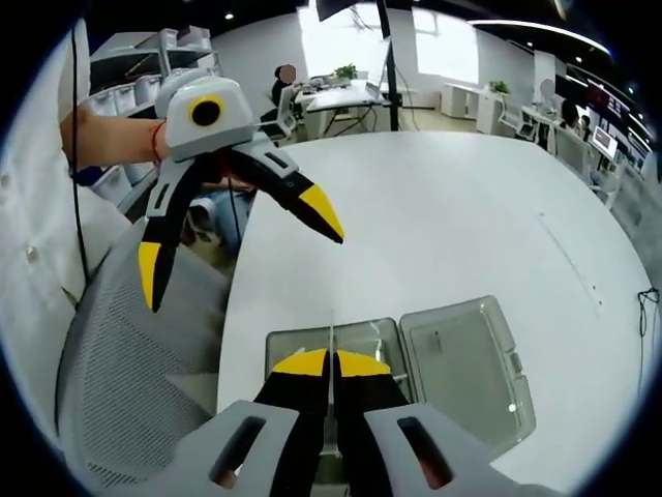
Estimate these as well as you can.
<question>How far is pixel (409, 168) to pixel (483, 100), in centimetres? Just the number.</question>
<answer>361.9</answer>
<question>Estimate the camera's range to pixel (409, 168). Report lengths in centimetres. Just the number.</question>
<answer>44.0</answer>
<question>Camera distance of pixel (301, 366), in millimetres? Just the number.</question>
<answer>86</answer>
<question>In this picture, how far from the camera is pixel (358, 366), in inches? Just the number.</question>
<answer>3.6</answer>
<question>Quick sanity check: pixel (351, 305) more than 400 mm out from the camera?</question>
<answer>No</answer>
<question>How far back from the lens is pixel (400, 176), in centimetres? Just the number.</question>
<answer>41.7</answer>
